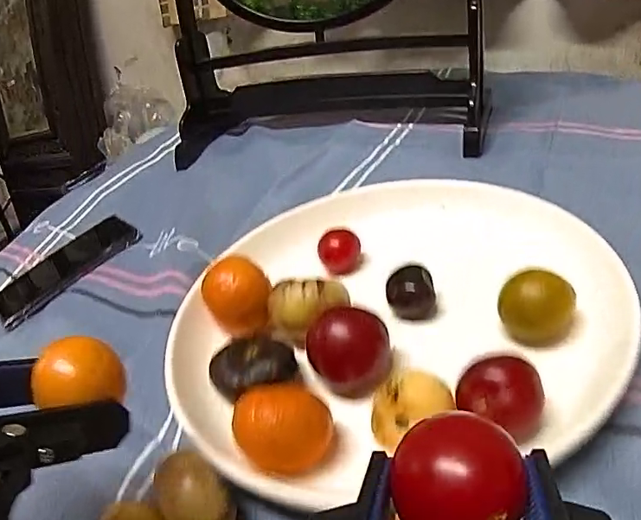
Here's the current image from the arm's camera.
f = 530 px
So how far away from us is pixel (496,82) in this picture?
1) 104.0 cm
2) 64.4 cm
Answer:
2) 64.4 cm
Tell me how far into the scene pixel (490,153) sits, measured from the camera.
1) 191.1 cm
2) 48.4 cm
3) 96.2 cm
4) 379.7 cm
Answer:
2) 48.4 cm
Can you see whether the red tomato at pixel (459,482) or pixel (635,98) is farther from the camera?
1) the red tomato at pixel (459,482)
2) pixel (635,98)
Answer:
2) pixel (635,98)
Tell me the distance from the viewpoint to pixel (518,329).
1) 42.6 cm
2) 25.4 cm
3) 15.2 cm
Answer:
2) 25.4 cm
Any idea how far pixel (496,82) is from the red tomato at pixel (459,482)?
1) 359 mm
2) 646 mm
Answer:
2) 646 mm
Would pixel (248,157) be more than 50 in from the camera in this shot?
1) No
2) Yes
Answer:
1) No
